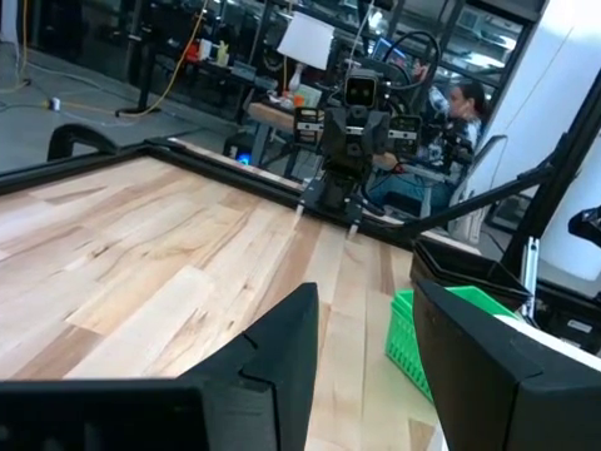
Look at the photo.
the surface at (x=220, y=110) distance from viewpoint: 5.33m
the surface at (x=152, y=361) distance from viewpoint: 0.33m
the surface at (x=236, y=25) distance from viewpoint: 4.42m
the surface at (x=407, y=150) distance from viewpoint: 0.60m
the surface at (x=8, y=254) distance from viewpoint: 0.39m
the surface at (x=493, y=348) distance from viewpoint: 0.07m
